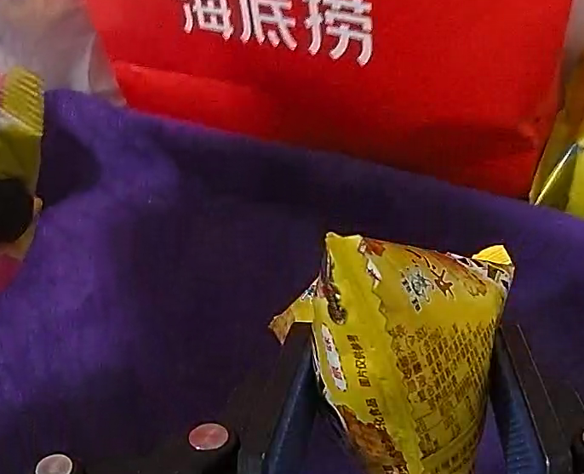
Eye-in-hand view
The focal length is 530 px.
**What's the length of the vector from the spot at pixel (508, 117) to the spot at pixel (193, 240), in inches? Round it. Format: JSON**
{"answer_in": 6}

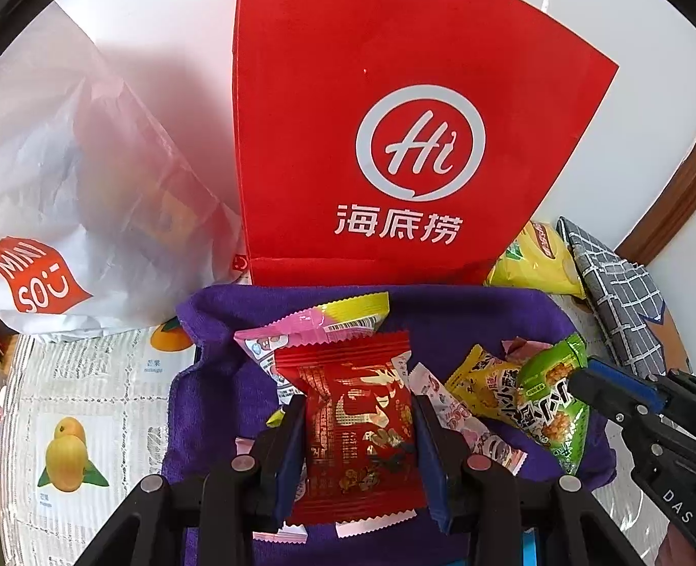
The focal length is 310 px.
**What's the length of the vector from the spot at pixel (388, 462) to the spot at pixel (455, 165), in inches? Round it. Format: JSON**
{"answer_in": 7}

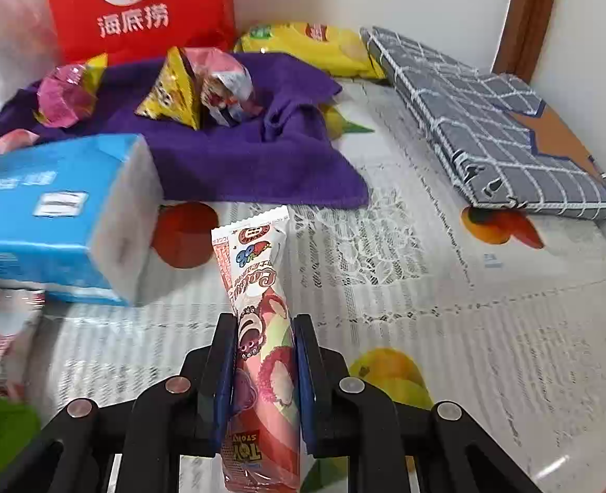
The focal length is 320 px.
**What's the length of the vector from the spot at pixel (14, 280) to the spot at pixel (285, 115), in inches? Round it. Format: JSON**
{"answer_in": 8}

